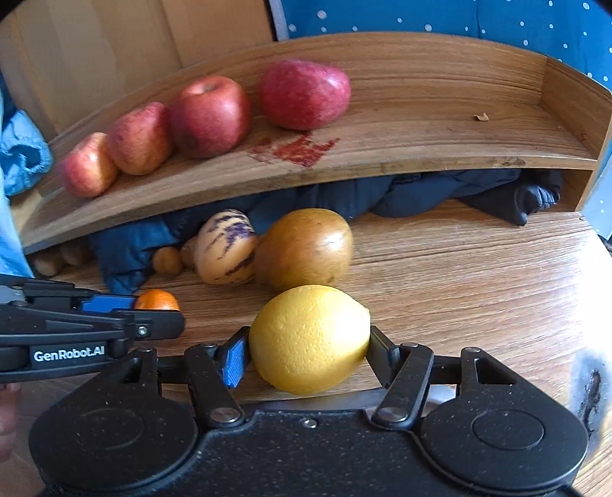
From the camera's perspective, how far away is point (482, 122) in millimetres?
189

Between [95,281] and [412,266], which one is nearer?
[412,266]

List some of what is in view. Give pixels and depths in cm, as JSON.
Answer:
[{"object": "brownish-gold round fruit", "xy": [306, 250], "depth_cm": 16.7}, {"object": "large yellow lemon-like citrus", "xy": [310, 338], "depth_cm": 11.1}]

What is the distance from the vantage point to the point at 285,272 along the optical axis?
0.169 metres

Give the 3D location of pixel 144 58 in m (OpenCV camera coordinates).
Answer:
(-0.166, -0.204, 0.194)

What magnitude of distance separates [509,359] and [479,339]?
2.6 cm

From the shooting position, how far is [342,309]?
0.393 ft

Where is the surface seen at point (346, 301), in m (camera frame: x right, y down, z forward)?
(0.016, 0.017, 0.125)

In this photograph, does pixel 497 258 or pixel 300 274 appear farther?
pixel 497 258

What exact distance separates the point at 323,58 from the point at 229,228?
16.6 centimetres

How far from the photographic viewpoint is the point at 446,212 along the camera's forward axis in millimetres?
224

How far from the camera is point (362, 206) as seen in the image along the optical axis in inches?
8.31

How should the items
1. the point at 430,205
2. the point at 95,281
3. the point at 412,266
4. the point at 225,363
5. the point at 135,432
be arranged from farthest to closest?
the point at 95,281 > the point at 430,205 > the point at 412,266 > the point at 225,363 > the point at 135,432

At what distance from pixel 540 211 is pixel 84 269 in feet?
1.608

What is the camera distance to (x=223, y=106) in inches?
6.89

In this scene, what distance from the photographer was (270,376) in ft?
0.378

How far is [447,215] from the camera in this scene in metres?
0.221

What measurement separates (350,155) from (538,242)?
177 millimetres
